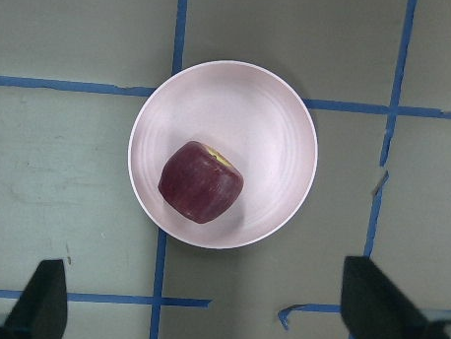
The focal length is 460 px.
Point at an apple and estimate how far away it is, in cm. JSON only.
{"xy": [202, 184], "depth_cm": 42.3}
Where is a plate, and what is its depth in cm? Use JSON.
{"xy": [230, 105], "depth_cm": 48.7}
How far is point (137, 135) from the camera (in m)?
0.470
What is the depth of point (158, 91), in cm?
45.7
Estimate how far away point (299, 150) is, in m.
0.489
